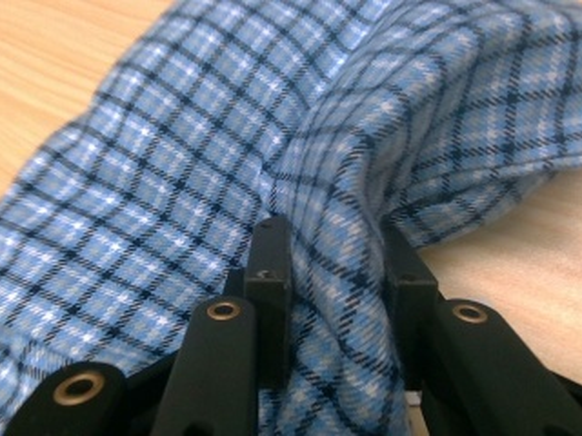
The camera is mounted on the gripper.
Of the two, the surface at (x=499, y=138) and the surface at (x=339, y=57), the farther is the surface at (x=339, y=57).
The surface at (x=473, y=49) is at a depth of 7.6cm.
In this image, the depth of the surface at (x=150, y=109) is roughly 11.7cm.
